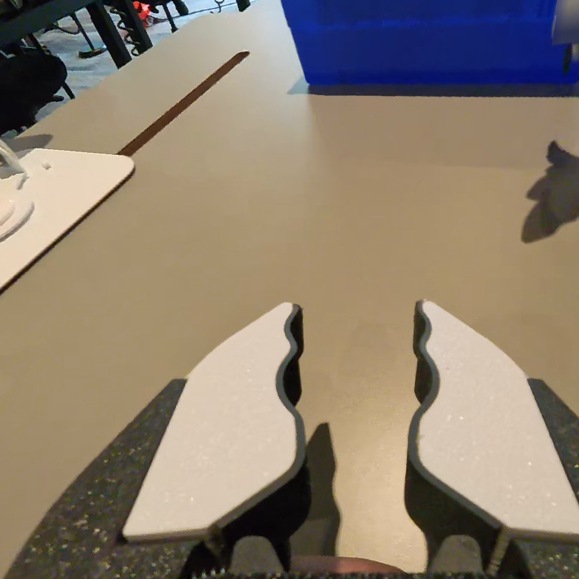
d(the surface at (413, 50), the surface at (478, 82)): 67mm
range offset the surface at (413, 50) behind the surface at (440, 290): 160mm
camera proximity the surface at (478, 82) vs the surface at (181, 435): the surface at (181, 435)
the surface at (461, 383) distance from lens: 85mm
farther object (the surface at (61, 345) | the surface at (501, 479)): the surface at (61, 345)
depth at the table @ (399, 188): 293mm
